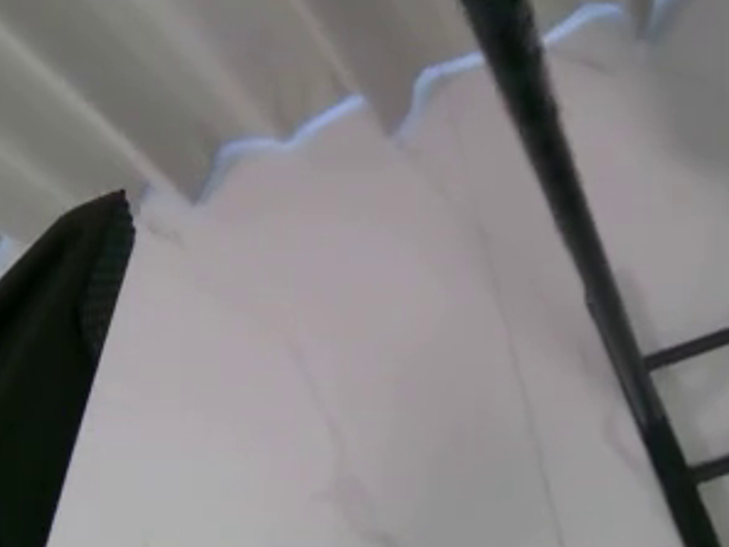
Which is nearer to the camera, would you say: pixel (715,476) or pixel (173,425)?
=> Pixel (715,476)
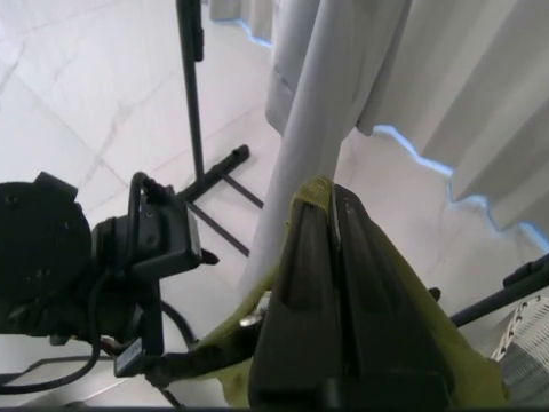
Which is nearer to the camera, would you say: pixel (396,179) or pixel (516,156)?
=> Pixel (516,156)
